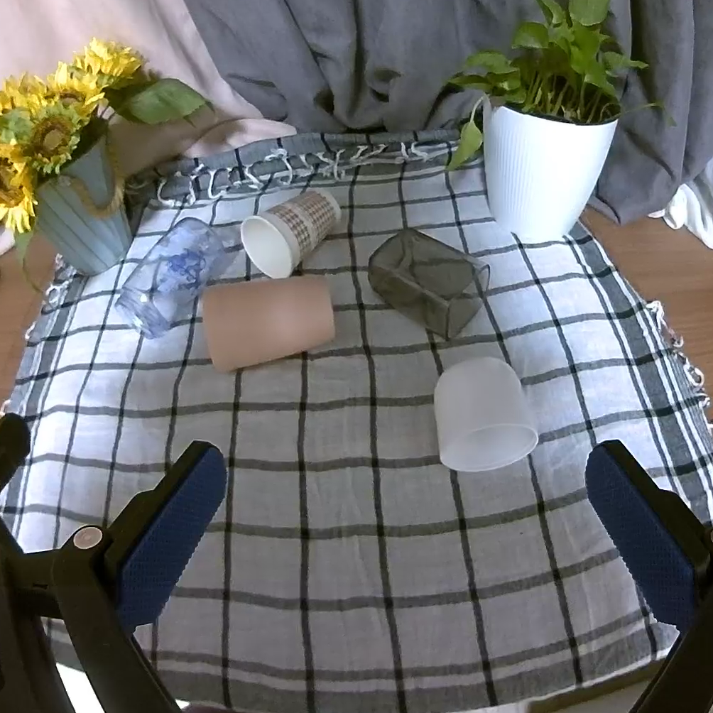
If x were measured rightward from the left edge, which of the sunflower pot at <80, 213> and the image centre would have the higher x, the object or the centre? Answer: the centre
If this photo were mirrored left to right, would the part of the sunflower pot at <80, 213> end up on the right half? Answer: yes
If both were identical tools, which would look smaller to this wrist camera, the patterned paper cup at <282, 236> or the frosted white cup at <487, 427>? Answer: the patterned paper cup
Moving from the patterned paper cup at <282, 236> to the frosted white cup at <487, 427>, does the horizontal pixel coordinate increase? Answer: yes
